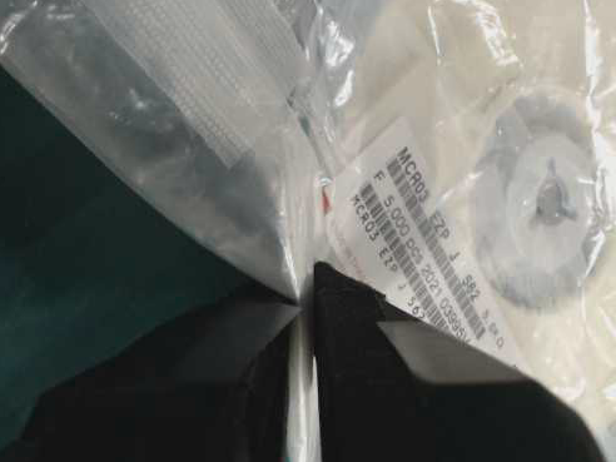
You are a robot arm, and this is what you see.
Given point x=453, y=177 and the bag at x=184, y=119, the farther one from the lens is point x=453, y=177.
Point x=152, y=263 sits 13.3 centimeters from the camera.
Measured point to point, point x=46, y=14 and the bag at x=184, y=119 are 2.8 centimeters apart.
